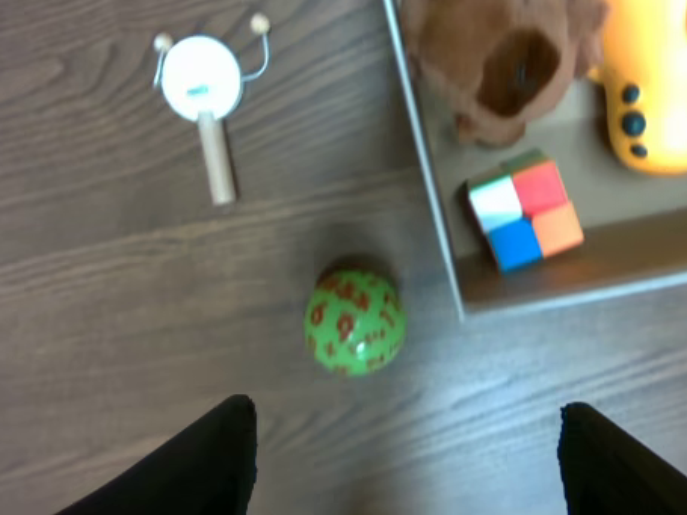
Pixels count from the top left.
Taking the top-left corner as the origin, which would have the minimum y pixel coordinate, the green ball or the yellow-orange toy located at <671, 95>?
the yellow-orange toy
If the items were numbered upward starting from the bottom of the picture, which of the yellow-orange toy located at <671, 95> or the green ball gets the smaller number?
the green ball
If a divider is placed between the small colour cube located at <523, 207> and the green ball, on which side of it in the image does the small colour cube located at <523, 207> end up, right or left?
right
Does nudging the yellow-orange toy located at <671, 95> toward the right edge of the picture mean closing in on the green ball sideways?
no
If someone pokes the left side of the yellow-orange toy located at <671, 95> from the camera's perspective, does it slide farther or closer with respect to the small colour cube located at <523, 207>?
farther
